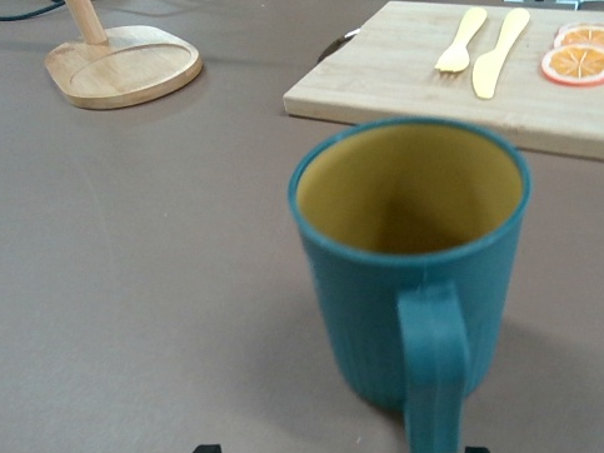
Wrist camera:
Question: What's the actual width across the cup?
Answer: about 2.8 inches

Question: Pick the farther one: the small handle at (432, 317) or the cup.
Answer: the cup

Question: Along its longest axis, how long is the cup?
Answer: about 4.6 inches

